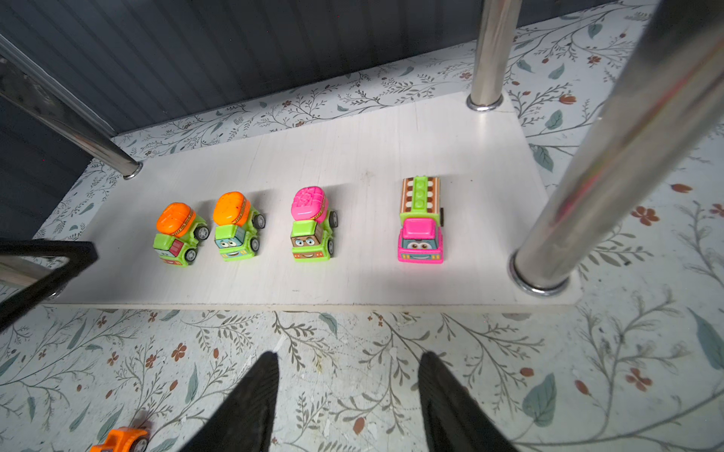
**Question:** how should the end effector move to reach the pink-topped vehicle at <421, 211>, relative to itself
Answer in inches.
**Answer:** right by 2, then up by 1, then forward by 3

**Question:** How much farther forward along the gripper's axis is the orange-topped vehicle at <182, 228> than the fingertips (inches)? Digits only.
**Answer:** 6

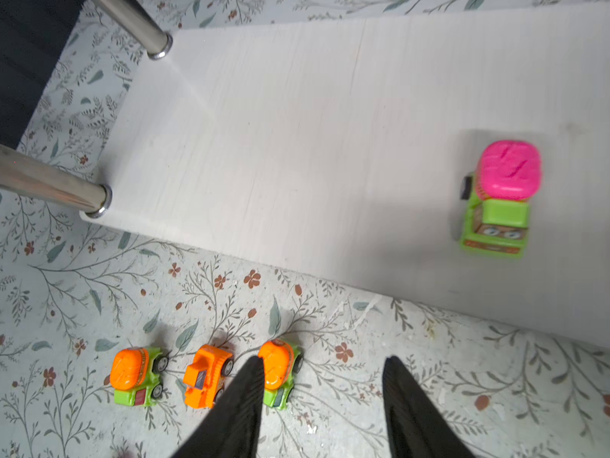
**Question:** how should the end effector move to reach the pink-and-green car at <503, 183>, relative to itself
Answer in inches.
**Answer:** right by 3, then up by 2, then forward by 2

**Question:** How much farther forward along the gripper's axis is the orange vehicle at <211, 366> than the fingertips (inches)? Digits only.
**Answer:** 3

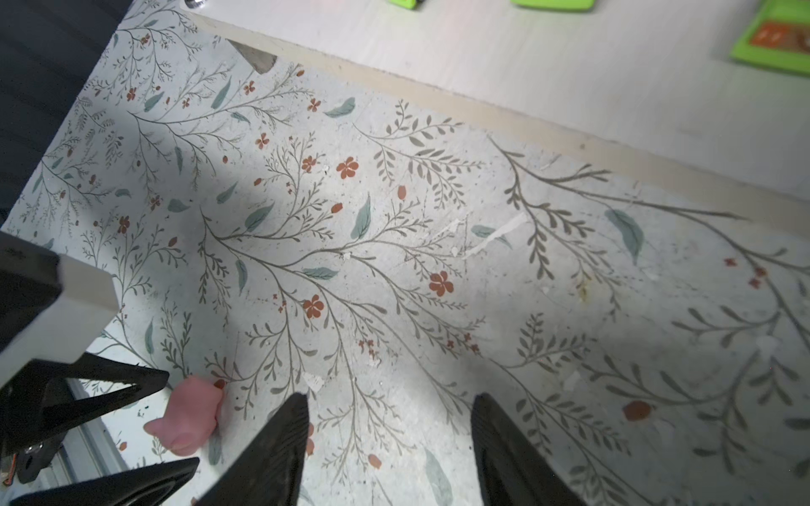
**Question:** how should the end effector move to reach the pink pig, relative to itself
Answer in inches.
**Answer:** left by 5, then down by 4, then forward by 2

